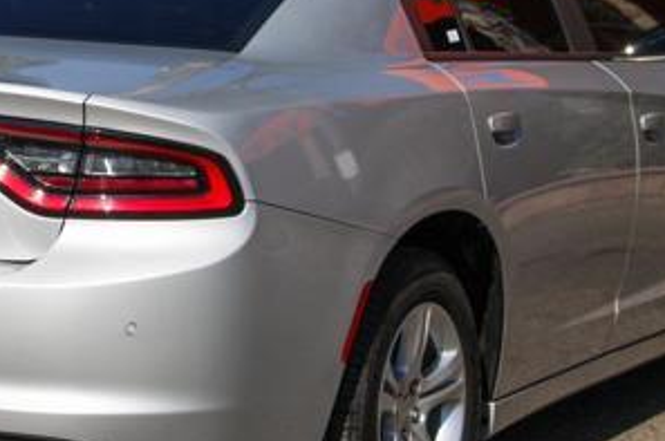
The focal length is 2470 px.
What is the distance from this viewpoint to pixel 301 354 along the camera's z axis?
5.23 meters

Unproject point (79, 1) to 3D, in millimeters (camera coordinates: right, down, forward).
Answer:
(-603, -523, 5868)

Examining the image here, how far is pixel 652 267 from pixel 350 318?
182 centimetres

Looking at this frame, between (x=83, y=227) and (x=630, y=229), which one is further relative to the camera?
(x=630, y=229)

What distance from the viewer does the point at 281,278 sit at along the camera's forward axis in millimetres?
5116

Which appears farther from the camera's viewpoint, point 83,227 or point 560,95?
point 560,95

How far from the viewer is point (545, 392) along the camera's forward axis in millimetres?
6521

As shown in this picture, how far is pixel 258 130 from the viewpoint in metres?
5.12

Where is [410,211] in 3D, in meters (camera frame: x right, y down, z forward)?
(0.18, -0.02, 5.59)

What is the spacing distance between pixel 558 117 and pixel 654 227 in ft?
2.28

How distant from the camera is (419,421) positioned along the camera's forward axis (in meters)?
5.85

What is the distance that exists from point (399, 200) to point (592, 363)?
4.62 feet

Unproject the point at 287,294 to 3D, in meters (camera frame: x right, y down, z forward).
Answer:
(-0.09, 0.15, 5.14)

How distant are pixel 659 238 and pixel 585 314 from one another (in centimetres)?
49

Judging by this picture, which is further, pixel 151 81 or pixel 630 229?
pixel 630 229

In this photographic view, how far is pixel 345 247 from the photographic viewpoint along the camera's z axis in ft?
17.5

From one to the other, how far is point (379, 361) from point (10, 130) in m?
1.08

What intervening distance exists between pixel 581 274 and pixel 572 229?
0.16 meters

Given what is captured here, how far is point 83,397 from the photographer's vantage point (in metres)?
4.97

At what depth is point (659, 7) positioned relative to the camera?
7594 millimetres

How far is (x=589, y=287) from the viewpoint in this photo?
21.6 feet
